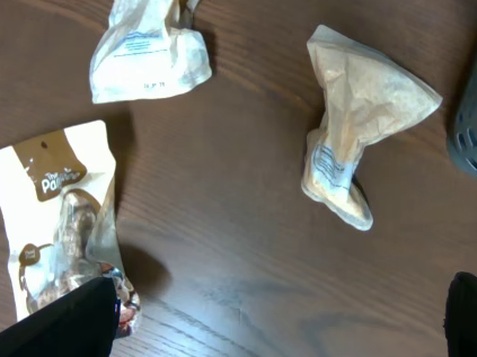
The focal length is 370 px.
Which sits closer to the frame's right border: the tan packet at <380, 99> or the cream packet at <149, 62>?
the tan packet

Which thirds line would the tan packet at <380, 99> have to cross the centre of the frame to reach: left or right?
left

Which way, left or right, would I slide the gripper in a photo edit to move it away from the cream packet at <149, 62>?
right

